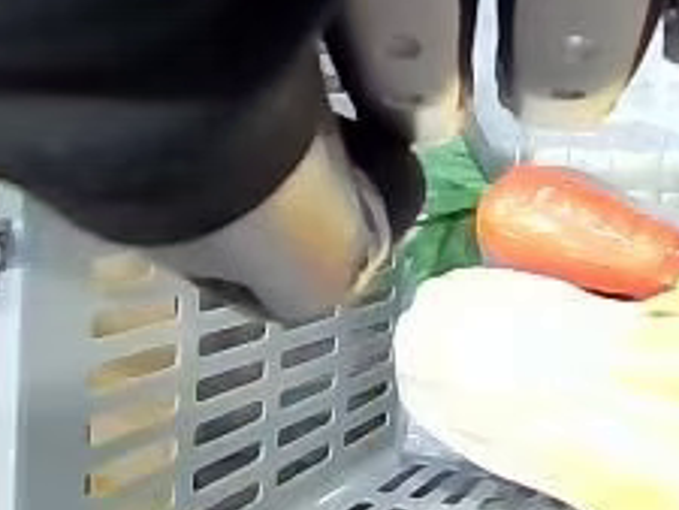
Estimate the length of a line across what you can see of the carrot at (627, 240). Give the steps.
Real size ≈ 3.1 cm
Edges: (614, 292), (636, 208)
Size in the image = √((636 - 614)² + (292 - 208)²) = 87 px
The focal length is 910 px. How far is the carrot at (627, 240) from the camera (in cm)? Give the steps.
Depth = focal length × real size / size in the image = 910 × 3.1 / 87 = 32.4 cm
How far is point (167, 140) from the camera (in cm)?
7.0
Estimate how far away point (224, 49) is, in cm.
6.5
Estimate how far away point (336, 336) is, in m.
0.332
